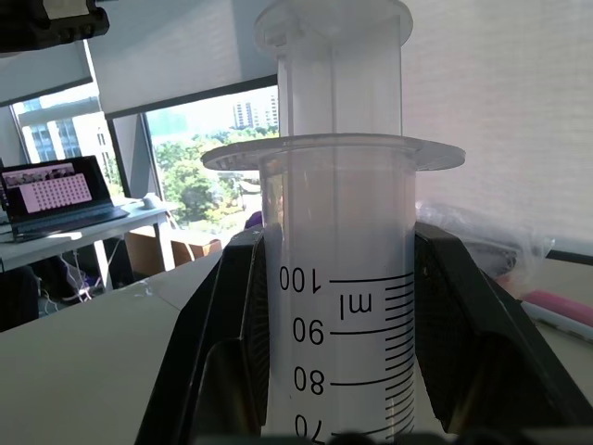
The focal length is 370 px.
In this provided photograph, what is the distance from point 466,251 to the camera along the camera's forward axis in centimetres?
7.6

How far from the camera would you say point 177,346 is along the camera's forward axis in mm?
62

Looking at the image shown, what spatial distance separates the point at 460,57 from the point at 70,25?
709 mm

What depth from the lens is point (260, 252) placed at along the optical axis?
0.282ft

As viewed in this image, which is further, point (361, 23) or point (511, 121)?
point (511, 121)

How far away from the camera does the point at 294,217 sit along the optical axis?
0.080 meters

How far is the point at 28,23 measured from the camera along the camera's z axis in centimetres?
11.9

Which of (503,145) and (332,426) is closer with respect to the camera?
(332,426)

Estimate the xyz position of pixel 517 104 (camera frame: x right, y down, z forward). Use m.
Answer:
(0.396, -0.209, 0.635)

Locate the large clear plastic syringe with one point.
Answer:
(339,278)

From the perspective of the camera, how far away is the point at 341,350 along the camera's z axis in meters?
0.078

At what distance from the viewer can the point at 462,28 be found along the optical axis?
652mm

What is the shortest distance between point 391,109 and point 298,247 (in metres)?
0.042

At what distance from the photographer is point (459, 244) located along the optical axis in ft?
0.257

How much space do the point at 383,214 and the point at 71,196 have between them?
152.2cm

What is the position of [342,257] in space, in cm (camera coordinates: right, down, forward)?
(1.1, 0.7, 7.6)

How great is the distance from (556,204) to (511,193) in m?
0.074
